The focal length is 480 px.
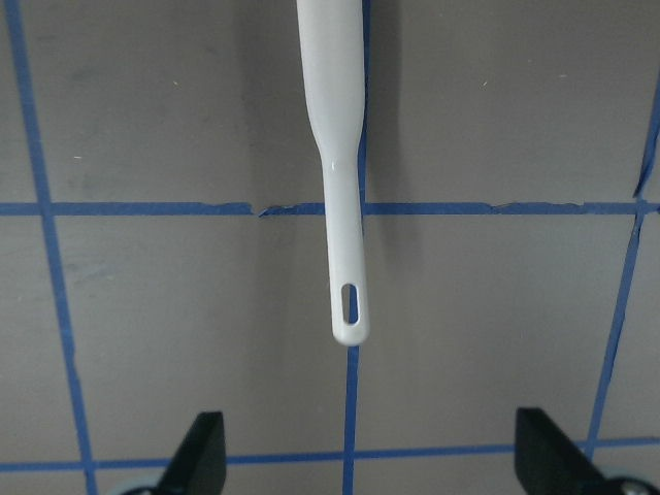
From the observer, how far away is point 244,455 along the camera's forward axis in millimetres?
442

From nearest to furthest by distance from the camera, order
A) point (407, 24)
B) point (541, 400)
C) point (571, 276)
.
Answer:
point (407, 24), point (571, 276), point (541, 400)

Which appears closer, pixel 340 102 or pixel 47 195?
pixel 340 102

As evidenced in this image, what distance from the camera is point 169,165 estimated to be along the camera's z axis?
357 millimetres

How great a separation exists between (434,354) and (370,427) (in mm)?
93

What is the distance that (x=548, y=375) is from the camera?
1.444 feet

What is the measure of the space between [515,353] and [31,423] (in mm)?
431

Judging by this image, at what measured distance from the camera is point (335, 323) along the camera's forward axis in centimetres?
31.5

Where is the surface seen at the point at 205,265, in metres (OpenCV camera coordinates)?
(-0.101, 0.013, 0.383)

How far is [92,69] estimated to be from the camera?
13.12 inches

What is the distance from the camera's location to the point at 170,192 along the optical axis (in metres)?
0.364

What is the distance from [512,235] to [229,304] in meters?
0.240

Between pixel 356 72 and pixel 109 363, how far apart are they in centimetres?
30.8

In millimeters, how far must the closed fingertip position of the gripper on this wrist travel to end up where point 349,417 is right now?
293

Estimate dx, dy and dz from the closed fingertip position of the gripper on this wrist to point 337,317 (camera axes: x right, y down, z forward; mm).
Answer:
(-8, -13, 152)

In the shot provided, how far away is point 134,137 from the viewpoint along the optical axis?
350 millimetres

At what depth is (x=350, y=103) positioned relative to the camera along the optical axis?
11.88 inches

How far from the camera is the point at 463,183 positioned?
37.8 cm

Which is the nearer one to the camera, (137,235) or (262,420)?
(137,235)

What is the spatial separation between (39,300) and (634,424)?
1.811 ft

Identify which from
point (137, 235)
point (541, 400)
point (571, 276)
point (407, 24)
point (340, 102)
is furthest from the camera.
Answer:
point (541, 400)

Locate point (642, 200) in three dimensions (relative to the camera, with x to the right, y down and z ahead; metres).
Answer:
(0.257, -0.040, 0.394)

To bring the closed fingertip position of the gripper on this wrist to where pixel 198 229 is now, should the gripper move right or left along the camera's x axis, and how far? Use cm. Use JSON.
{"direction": "left", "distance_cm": 11.6}

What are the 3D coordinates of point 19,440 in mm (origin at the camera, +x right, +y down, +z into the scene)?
(-276, 170, 420)

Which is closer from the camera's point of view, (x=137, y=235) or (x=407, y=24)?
(x=407, y=24)

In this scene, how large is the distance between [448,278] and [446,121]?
0.129m

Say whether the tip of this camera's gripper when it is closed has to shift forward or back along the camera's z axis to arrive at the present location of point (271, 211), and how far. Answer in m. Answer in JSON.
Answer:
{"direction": "forward", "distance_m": 0.213}
